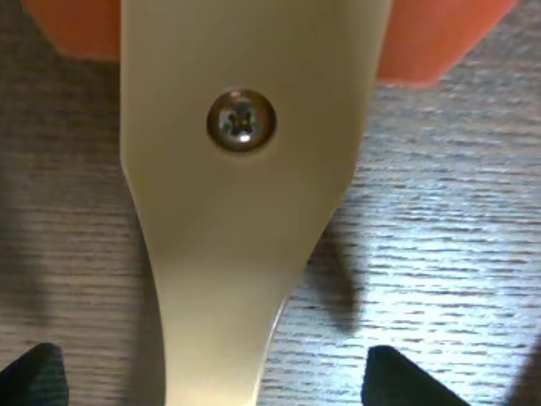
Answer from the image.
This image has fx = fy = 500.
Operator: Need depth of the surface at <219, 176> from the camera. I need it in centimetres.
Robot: 7.3 centimetres or so.
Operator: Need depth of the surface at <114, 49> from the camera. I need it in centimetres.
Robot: 6.6 centimetres or so.
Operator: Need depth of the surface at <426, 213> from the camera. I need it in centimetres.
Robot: 9.8 centimetres or so.
